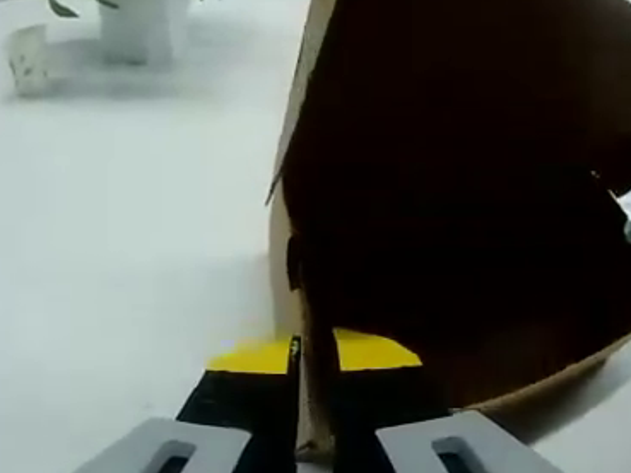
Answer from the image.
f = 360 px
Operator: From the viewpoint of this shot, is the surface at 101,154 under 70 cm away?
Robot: yep
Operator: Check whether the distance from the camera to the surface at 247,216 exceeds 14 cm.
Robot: yep
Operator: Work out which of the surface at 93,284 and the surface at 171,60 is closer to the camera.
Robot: the surface at 93,284
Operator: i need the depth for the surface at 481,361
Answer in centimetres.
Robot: approx. 21.3 cm
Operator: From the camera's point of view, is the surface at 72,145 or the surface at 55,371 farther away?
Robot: the surface at 72,145
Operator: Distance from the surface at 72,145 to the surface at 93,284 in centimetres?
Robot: approx. 17.4 cm
